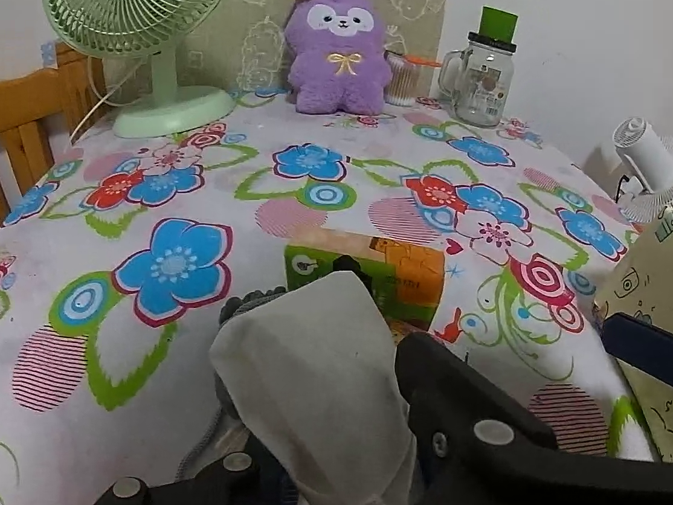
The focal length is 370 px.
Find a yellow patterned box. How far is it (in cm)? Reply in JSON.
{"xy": [402, 274], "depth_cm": 15.8}
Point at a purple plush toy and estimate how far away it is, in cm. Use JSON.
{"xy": [334, 34], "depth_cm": 39.9}
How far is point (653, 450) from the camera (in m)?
0.158
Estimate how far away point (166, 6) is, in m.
0.251
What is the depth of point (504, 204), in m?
0.328
